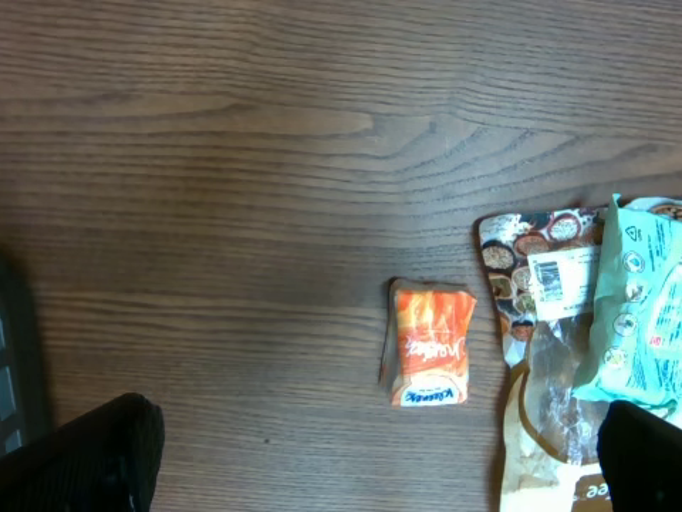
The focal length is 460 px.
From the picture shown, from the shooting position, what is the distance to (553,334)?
268 millimetres

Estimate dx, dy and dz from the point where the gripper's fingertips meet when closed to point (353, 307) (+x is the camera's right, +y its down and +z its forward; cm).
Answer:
(0.2, 0.0, 20.6)

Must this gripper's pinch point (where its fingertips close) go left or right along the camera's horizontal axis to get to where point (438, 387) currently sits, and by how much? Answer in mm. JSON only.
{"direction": "right", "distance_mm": 53}

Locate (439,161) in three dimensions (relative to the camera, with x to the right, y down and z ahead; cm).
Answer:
(6.3, -6.0, 28.7)

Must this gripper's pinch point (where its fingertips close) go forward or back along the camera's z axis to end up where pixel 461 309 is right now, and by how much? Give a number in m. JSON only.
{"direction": "forward", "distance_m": 0.176}

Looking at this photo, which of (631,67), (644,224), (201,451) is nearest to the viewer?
(644,224)

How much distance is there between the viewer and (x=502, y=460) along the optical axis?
12.36 inches

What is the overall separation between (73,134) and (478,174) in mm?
249

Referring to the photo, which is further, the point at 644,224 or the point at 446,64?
the point at 446,64

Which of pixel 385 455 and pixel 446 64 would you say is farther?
pixel 385 455

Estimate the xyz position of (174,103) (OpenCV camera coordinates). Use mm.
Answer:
(-100, -92, 286)

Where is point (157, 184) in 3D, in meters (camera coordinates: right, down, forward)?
(-0.112, -0.044, 0.293)

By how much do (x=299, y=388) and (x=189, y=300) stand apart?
91 mm

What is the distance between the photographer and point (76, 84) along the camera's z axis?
28.5 cm

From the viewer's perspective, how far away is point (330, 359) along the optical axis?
30.6 cm

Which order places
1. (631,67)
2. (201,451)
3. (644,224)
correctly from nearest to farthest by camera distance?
(644,224) → (631,67) → (201,451)

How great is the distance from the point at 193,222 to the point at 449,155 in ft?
0.543

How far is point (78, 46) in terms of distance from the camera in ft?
0.926

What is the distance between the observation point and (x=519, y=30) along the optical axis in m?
0.276

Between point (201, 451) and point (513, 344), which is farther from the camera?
point (201, 451)

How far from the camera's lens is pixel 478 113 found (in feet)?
0.928

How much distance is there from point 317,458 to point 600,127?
0.288 meters

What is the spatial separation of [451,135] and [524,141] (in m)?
0.048

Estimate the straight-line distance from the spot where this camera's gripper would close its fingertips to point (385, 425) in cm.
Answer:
23.3

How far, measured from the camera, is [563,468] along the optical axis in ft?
0.908

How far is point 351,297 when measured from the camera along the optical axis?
30.0 cm

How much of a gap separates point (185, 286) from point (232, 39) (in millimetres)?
154
